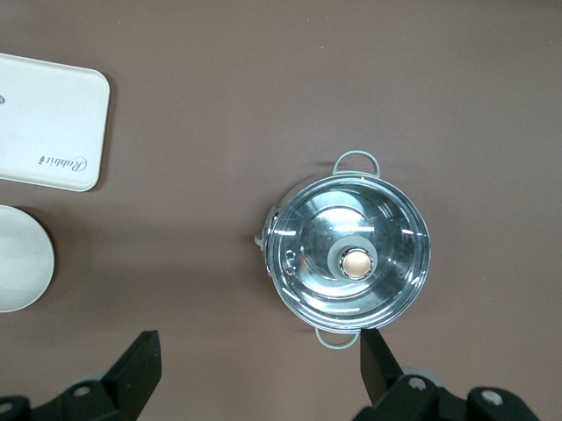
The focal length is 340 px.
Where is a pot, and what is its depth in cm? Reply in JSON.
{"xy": [349, 262], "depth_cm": 45.6}
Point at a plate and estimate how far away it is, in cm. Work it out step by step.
Pixel: (22, 259)
Endpoints: (27, 214), (27, 305)
Apparent size = 305 - 214 = 91 px
True size ≈ 17.1 cm
Distance from the camera = focal length · true size / apparent size = 340 · 17.1 / 91 = 63.9 cm
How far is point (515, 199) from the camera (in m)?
0.629
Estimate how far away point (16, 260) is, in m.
0.630
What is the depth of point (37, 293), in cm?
62.8
